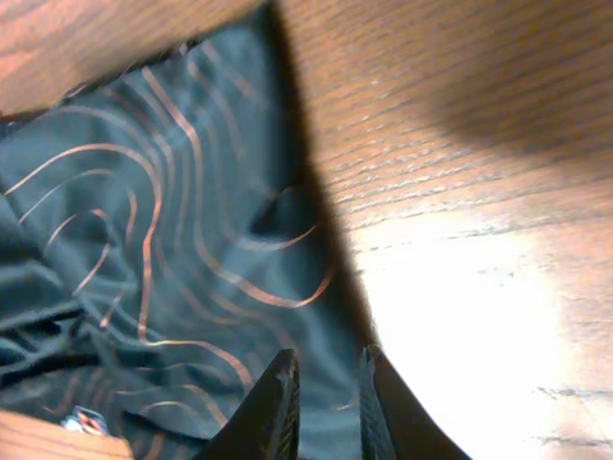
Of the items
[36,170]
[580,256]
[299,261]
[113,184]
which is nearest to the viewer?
[580,256]

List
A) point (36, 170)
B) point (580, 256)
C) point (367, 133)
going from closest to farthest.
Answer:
1. point (580, 256)
2. point (367, 133)
3. point (36, 170)

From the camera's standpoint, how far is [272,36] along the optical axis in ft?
0.58

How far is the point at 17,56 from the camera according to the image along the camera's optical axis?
0.848ft

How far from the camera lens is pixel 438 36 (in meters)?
0.15

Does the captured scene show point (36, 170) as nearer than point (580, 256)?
No

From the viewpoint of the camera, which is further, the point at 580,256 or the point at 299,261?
the point at 299,261

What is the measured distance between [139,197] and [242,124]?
0.08 metres

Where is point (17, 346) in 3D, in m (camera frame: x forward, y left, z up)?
(0.330, 0.223, -0.090)

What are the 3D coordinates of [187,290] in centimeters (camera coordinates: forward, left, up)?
(23.1, 6.5, -3.3)

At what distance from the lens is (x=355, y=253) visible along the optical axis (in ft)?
0.61

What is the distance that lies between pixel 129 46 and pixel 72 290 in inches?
6.33

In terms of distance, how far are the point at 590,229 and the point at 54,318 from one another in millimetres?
326

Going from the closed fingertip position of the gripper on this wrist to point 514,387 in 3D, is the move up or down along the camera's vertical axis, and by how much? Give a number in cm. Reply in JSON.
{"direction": "down", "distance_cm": 3.1}

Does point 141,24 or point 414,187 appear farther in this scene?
point 141,24

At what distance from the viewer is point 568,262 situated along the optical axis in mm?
146

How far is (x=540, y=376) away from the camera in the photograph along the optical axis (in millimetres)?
160

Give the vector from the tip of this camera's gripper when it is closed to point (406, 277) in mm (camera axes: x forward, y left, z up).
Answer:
(82, -39, 14)

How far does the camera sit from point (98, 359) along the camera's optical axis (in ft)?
0.95

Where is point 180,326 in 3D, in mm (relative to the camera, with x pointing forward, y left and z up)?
(241, 72, -55)

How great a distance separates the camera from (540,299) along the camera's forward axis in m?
0.15

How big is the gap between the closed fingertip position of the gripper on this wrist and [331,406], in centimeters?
11.7

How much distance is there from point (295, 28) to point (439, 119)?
0.07 meters

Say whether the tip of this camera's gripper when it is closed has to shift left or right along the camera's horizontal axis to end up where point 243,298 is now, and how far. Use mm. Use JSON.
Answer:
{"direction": "left", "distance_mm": 36}

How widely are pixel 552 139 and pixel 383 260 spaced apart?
0.08 m

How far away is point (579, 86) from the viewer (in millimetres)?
133

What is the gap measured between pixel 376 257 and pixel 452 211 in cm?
3.9
